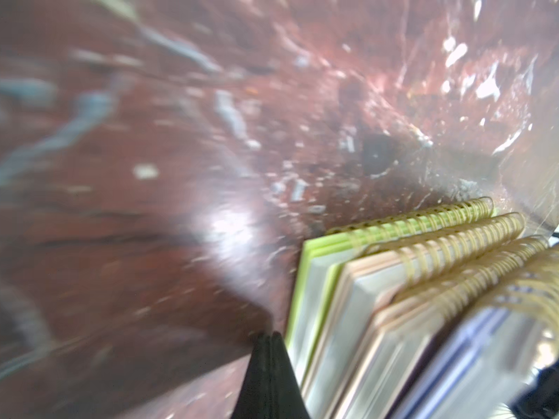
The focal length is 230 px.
Depth estimate for the lime green calendar at pixel x=311, y=261, please.
Roughly 3.3 in.
Is the point at x=542, y=79 farther from the camera than the point at x=90, y=280?
Yes.
Depth reading at the point at x=373, y=125?
Roughly 3.3 in.
Is the point at x=391, y=27 further away from the camera than the point at x=77, y=247?
Yes.
What is the distance between the point at x=373, y=125 and the lime green calendar at pixel x=311, y=261, measured point to point?
Roughly 1.9 in.
Depth reading at the point at x=217, y=359?
Roughly 3.5 in.
how far away is the point at x=297, y=391 from the camera in this shot
Roughly 2.6 in.
